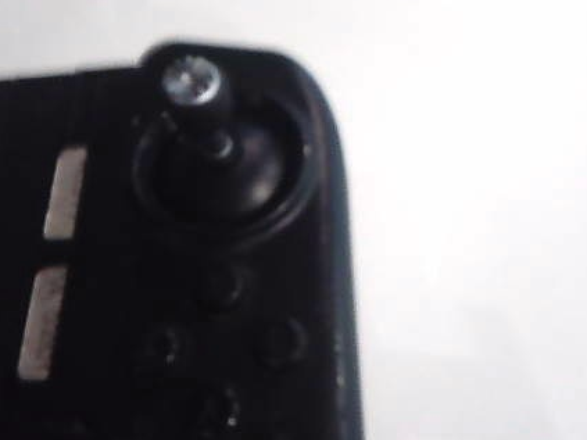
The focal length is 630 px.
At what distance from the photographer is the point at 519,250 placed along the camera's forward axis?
0.422ft

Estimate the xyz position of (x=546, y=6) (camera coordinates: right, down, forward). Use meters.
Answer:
(0.062, -0.052, 0.156)

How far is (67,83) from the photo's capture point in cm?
12.7

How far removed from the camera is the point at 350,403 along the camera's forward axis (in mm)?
82

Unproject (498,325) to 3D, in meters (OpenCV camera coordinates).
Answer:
(0.040, 0.020, 0.122)

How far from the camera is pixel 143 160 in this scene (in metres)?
0.10

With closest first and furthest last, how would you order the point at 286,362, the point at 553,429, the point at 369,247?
the point at 286,362 < the point at 553,429 < the point at 369,247

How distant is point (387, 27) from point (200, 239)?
0.299 feet

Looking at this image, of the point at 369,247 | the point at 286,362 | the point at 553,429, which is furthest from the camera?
the point at 369,247

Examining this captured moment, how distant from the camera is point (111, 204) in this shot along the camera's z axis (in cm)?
10.2

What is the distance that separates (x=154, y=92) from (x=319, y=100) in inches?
1.13

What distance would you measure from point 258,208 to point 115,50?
9.3 centimetres

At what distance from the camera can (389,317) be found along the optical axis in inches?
4.95

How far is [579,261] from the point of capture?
0.13 meters

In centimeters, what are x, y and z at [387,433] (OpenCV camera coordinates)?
(1.7, 3.9, 11.6)

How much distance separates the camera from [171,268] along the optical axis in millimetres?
93

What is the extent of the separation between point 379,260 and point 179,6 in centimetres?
9.2

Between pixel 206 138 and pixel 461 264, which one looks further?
pixel 461 264

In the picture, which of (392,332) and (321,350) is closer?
(321,350)

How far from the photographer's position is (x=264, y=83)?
0.11 meters

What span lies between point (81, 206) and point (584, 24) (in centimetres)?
12.3

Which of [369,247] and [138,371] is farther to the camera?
[369,247]

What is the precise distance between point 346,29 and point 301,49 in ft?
0.04
